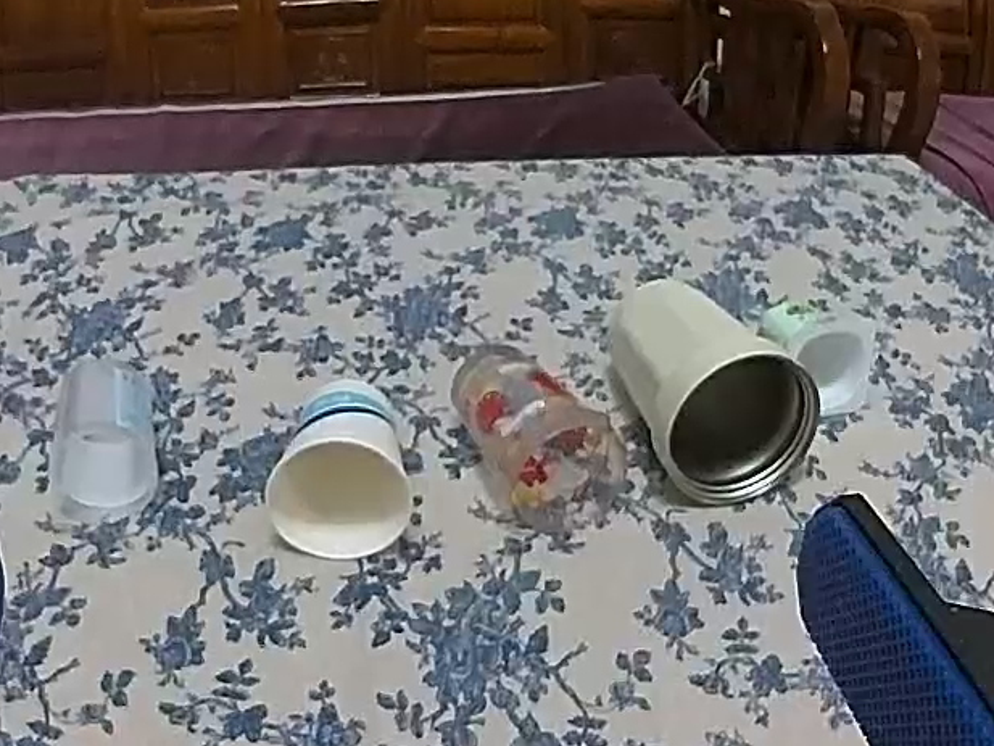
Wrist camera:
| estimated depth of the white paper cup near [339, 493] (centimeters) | 47 |
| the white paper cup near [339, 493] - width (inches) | 3 |
